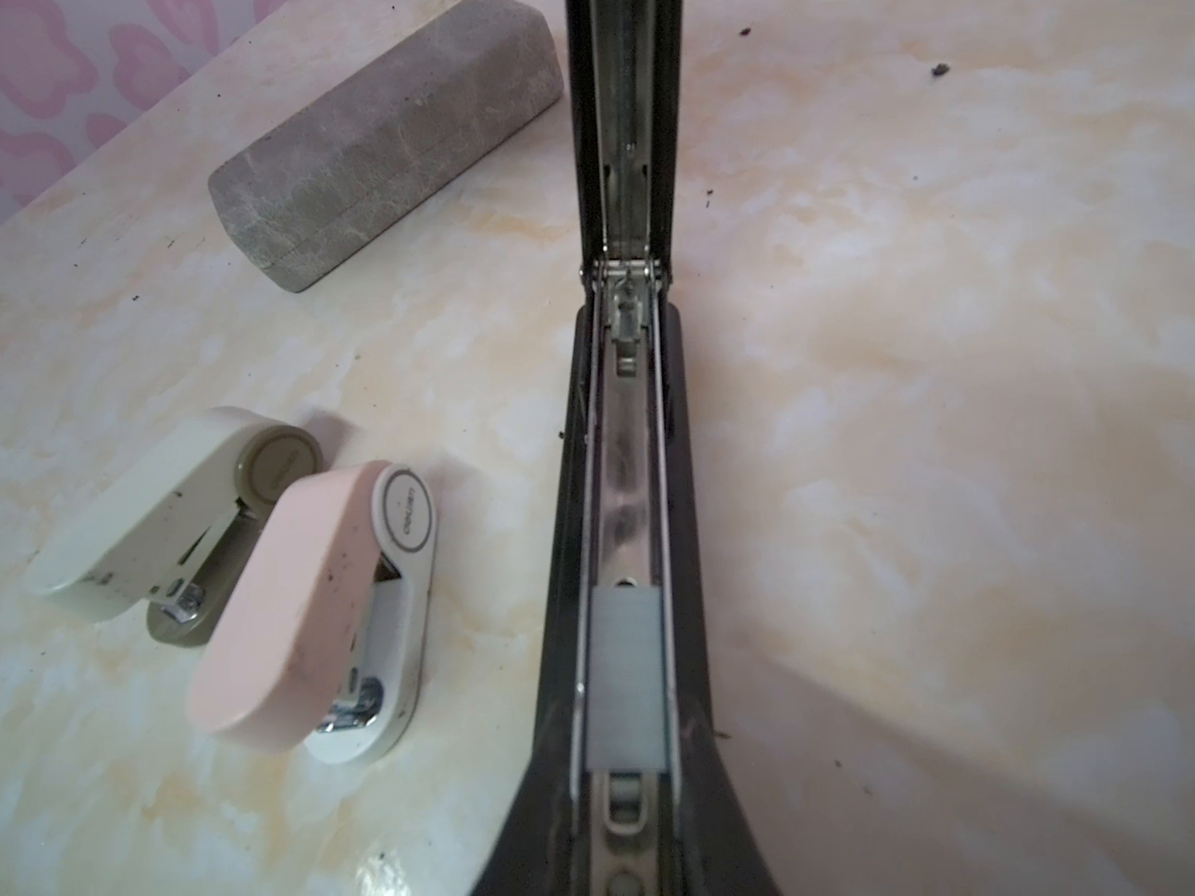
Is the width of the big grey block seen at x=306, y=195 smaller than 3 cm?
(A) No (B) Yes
A
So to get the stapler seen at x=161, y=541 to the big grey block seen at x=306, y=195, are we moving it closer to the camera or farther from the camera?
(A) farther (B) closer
A
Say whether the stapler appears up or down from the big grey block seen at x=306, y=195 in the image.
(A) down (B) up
A
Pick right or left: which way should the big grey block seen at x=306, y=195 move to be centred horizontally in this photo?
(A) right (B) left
A
